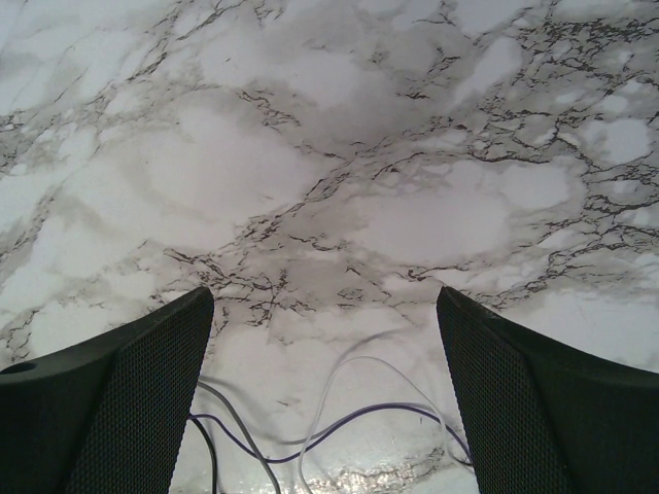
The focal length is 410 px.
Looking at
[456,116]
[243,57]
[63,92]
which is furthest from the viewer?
[63,92]

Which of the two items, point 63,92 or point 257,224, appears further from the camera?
point 63,92

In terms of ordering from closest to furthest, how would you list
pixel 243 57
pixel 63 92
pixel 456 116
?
pixel 456 116 < pixel 243 57 < pixel 63 92

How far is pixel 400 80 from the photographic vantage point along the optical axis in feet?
0.70

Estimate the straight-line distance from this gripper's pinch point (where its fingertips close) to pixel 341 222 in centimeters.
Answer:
8.3

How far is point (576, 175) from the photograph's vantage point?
199 mm

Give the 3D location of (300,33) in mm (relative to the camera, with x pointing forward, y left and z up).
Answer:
(225, 18, 121)

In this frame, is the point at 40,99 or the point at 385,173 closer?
the point at 385,173

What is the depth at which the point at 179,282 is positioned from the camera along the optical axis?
24.5 centimetres

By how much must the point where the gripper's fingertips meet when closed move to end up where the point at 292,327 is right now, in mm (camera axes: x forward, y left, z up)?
(83, 16, -27)

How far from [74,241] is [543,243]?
0.28 m

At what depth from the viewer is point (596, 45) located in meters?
0.20

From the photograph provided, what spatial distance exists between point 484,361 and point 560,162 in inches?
5.56

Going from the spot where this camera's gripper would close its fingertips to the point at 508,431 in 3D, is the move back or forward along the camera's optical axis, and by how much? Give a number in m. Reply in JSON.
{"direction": "back", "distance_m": 0.057}

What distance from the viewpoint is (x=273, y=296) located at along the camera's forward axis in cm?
23.3

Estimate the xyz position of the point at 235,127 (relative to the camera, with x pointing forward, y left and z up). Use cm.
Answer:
(23.4, 5.6, 7.1)

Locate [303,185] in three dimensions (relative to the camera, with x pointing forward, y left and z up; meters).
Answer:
(0.228, 0.016, 0.036)

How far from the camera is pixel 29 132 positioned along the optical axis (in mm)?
263

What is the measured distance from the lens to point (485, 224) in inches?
8.22

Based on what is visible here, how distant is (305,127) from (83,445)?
188 millimetres

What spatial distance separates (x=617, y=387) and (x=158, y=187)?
0.804ft

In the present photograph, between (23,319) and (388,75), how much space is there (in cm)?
28.2

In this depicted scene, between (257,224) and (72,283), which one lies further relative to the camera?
(72,283)

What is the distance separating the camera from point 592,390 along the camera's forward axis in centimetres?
6.2

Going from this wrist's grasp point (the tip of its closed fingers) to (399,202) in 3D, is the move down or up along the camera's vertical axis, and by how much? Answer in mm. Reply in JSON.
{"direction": "up", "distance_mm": 43}

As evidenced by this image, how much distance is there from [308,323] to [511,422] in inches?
5.89

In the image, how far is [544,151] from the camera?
0.20 m
